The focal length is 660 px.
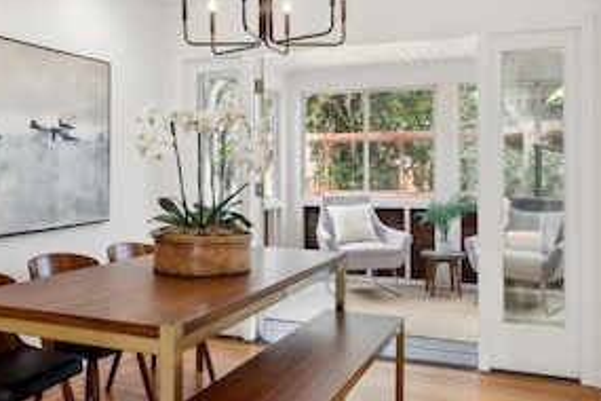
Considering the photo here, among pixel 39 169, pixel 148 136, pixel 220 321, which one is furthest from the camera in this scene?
pixel 39 169

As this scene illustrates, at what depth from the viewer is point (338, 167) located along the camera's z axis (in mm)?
7887

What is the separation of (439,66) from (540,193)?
349cm

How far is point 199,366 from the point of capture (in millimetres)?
3662

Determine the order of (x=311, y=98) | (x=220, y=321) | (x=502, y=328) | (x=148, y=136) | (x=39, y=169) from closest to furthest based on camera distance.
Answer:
(x=220, y=321) < (x=148, y=136) < (x=39, y=169) < (x=502, y=328) < (x=311, y=98)

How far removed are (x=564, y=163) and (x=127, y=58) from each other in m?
2.89

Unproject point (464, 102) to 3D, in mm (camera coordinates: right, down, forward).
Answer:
(1757, -1076, 7291)

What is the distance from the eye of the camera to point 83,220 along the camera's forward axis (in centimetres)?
397

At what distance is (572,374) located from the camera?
410 cm

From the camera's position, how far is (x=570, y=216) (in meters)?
4.02

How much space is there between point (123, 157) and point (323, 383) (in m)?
2.53

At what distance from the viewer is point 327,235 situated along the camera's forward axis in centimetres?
678

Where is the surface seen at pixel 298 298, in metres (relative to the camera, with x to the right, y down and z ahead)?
(-0.04, 0.94, 6.40)

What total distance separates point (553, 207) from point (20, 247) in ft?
10.2

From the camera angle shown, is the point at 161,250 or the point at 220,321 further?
the point at 161,250

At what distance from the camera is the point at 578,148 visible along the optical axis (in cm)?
399

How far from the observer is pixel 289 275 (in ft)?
8.95

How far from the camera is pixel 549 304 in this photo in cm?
415

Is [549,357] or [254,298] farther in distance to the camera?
[549,357]

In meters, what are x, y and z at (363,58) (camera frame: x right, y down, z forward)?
(0.64, -1.50, 6.93)

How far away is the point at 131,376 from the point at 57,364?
1414mm

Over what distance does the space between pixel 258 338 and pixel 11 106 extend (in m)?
2.46
